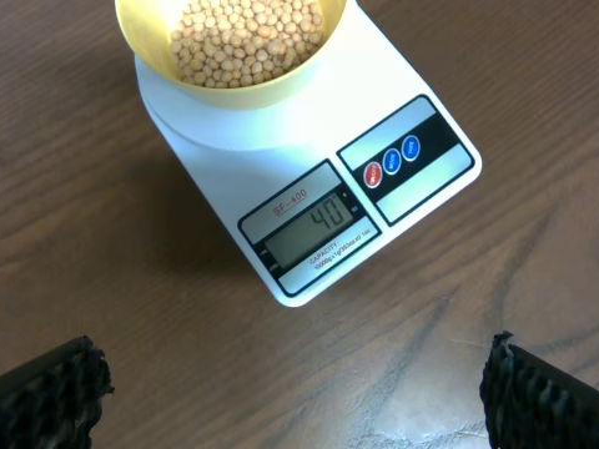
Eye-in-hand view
Prompt: What side-to-side motion aligns the claw with the bowl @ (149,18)?
Response: left 7.8 centimetres

Prompt: How far ahead of the fingertips, along the gripper's axis, is the bowl?
Response: 16.8 centimetres

Prompt: Please say if the display is on the left or right of the tool.
Response: right

Prompt: Tell me the sideways distance I'd have to cover to line up with the scale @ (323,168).
Response: right 1.6 centimetres

Prompt: How far in the gripper's pointing direction does the scale lie beyond the fingertips?
Response: 16.2 centimetres

Prompt: remaining end effector advance to the display?
Response: 14.7 centimetres

Prompt: wrist cam: the bowl above or below the jaws' center line, how far
Response: up 7.7 centimetres

